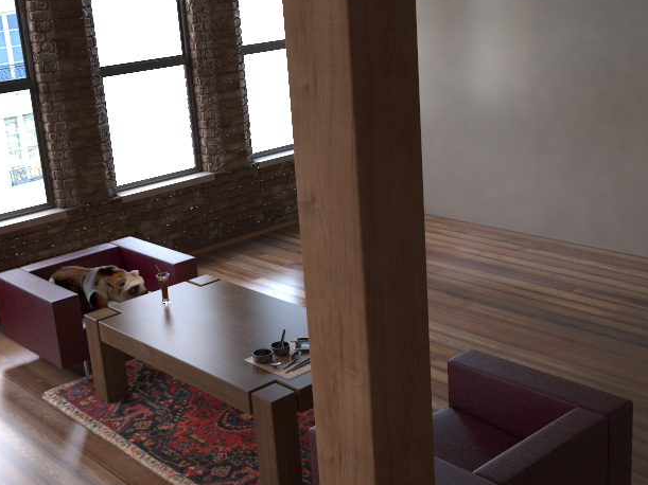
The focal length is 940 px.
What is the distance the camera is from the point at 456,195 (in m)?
8.80

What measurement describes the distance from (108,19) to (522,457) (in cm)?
543

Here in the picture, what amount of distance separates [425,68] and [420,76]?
0.11 m

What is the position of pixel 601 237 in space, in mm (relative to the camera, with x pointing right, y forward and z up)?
(2268, 7753, 40)

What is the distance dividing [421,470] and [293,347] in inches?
65.8

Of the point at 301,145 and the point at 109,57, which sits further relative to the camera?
the point at 109,57

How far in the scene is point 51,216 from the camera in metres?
7.36

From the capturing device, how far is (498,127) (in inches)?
324

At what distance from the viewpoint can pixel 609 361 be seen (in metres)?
5.73

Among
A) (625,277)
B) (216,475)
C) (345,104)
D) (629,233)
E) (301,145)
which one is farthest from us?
(629,233)

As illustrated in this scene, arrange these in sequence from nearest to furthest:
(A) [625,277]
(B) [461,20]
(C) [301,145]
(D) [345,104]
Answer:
1. (D) [345,104]
2. (C) [301,145]
3. (A) [625,277]
4. (B) [461,20]

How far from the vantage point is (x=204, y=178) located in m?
8.30

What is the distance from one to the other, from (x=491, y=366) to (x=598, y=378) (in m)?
1.42

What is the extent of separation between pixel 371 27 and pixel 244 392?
220 cm

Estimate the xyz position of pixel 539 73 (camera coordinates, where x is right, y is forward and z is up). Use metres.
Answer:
(1.77, 7.80, 1.40)

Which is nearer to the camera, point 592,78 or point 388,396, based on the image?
point 388,396

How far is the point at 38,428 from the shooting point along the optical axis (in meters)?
5.36

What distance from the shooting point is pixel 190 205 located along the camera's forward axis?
8.25 m

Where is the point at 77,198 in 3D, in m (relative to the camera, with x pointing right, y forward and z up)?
(-1.98, 7.51, 0.35)

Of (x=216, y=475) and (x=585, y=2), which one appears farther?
(x=585, y=2)

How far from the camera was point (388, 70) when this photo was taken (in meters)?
2.83

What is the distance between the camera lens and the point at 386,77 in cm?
282

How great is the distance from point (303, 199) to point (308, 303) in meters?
0.36
